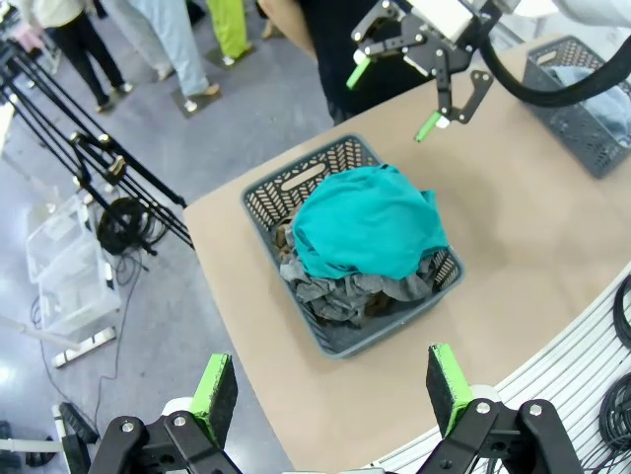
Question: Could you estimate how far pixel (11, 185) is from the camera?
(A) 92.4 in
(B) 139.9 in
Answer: A

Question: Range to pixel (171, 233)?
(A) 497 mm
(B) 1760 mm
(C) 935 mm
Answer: B

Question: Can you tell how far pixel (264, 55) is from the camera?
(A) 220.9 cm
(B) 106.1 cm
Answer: A

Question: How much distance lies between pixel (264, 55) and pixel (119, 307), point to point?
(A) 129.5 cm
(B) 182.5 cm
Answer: B

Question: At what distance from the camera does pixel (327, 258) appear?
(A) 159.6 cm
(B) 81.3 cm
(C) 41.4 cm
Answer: C

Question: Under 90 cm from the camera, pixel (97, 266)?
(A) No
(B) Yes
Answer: A

